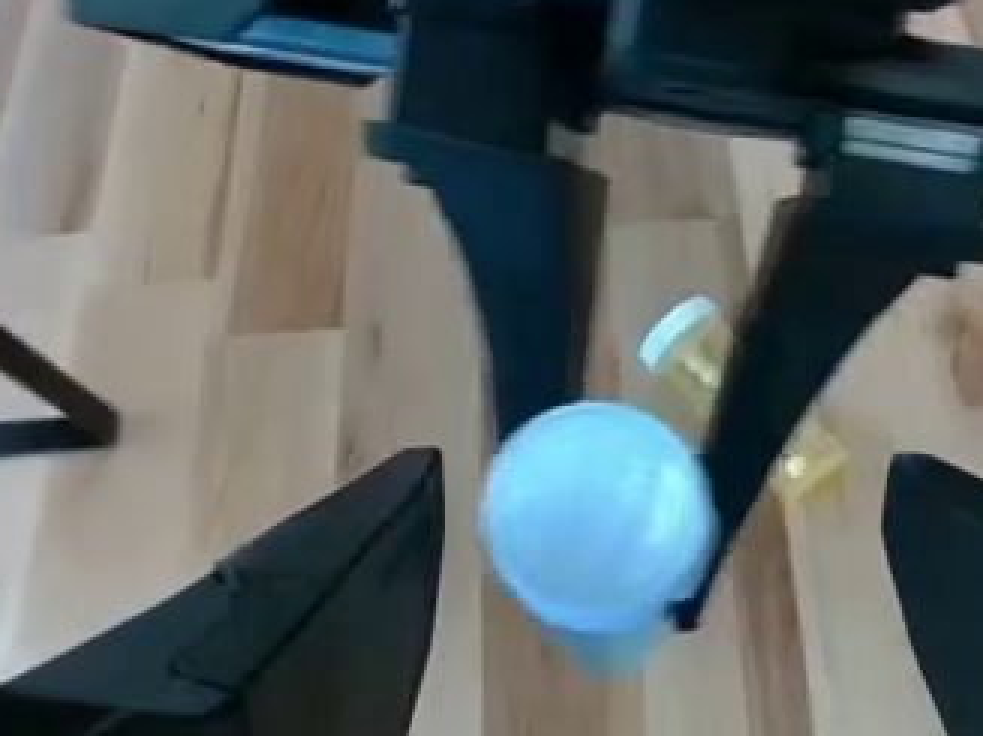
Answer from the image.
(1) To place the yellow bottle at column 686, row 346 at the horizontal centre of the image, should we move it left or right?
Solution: left
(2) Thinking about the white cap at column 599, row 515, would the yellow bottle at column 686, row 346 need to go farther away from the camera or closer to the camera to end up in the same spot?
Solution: closer
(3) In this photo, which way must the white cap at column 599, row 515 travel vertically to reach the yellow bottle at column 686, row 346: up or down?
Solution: up
